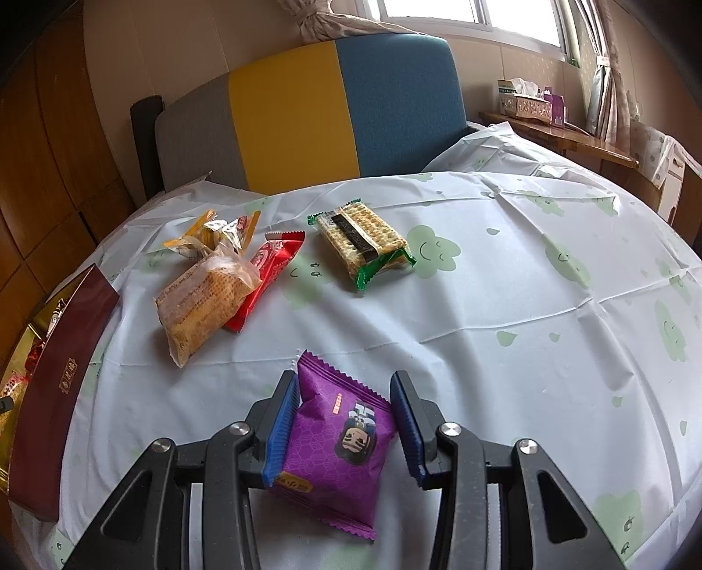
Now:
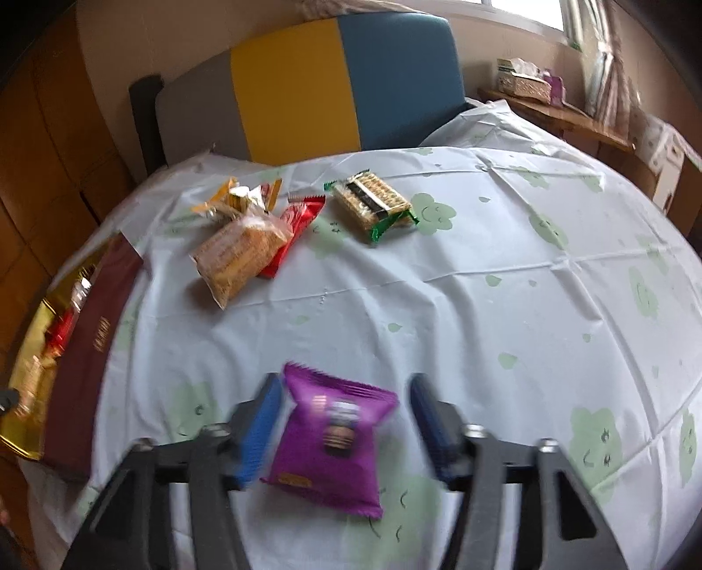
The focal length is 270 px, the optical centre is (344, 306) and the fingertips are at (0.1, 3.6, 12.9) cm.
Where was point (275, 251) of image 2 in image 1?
[241, 299]
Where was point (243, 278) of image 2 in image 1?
[205, 331]
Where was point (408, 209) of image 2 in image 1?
[402, 247]
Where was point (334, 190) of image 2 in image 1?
[319, 224]
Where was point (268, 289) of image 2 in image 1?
[232, 346]
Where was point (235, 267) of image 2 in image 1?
[194, 319]
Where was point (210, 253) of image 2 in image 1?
[171, 299]
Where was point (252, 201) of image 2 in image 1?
[226, 236]
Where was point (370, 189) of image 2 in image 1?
[359, 223]
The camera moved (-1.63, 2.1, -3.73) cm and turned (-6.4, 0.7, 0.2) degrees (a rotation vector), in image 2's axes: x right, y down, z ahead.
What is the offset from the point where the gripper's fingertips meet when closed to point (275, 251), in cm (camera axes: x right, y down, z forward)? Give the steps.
In image 1: (241, 299)
Lens distortion: small
With the camera's turn undone = (241, 299) rotated by (6.4, -0.7, -0.2) degrees = (236, 269)
Shift in x = 236 - 275 = -39 px
Pixels from centre = 236 - 344 = -108 px
Depth = (focal length * move right - pixels from centre * move ahead) / shift = (270 * (-1.63) - (-108) * (-3.73)) / (-39) = (-440.1 - 402.84) / (-39) = -842.94 / (-39) = 21.6 cm
Right of the camera ~ -5.7 cm
Down from the camera ~ -4.6 cm
From the fingertips = (right, down, depth) - fingertips = (-5.7, -4.6, 21.6) - (0.1, 3.6, 12.9) = (-5.8, -8.2, 8.7) cm
Between the fingers? no
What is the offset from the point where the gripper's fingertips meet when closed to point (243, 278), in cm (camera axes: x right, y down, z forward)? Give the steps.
In image 1: (205, 331)
Lens distortion: too large to triangulate
Depth by eye ~ 19.8 cm
Right of the camera ~ -7.8 cm
Down from the camera ~ -2.2 cm
From the fingertips = (right, down, depth) - fingertips = (-7.8, -2.2, 19.8) - (0.1, 3.6, 12.9) = (-7.9, -5.8, 6.9) cm
Between the fingers? no
